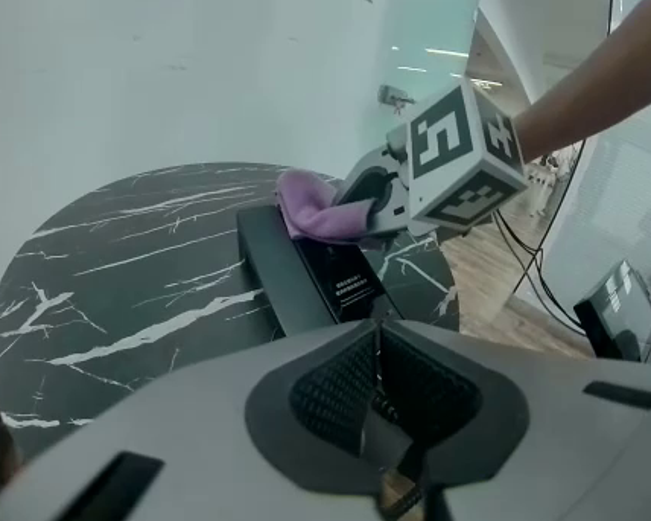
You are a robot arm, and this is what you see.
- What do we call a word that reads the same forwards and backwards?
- A word that reads the same forwards and backwards is called a palindrome.
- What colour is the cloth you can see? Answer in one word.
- Purple
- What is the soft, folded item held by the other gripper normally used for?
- Wiping and cleaning surfaces
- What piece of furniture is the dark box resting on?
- A round, marble-patterned table
- Tell me the distance between the spot at (344, 281) and the cloth at (320, 207). Measure in centimetres. Format: JSON
- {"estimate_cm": 8.3}
